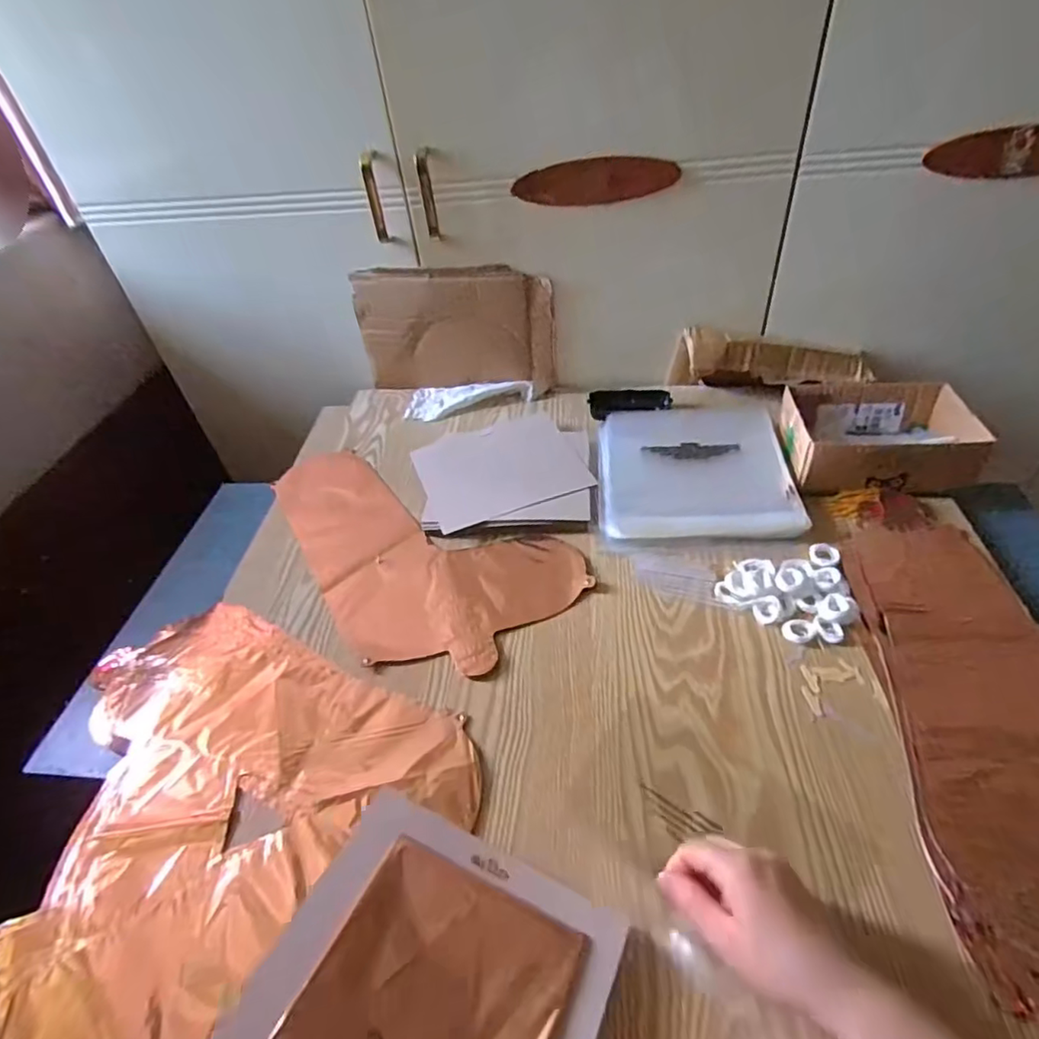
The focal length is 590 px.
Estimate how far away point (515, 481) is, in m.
0.714
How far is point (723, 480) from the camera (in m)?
0.689
